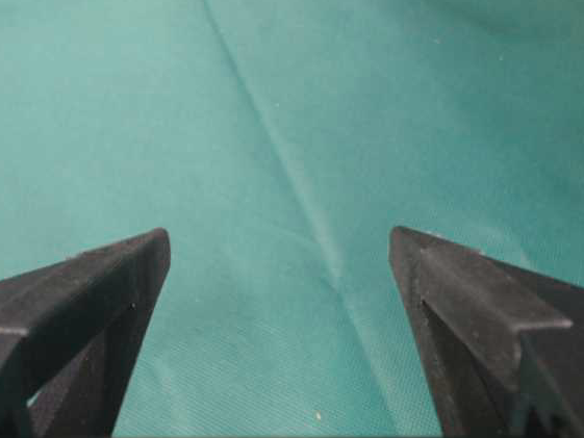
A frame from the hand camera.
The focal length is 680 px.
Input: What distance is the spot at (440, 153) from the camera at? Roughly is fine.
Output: In camera coordinates, the spot at (440, 153) has a depth of 13 in.
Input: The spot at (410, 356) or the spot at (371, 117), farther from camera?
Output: In terms of distance to the camera, between the spot at (410, 356) and the spot at (371, 117) the larger belongs to the spot at (371, 117).
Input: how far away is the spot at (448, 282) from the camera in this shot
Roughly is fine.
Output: Seen from the camera, the spot at (448, 282) lies at a depth of 4 in.
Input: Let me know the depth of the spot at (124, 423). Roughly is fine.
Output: The camera's distance to the spot at (124, 423) comes out to 10 in.
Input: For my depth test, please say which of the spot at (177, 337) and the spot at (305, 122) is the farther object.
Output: Checking the spot at (177, 337) against the spot at (305, 122), the farther from the camera turns out to be the spot at (305, 122).
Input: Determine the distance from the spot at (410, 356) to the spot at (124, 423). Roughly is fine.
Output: The direct distance between the spot at (410, 356) and the spot at (124, 423) works out to 4 in.
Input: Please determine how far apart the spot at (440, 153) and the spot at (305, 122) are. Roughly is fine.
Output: The distance of the spot at (440, 153) from the spot at (305, 122) is about 3 in.
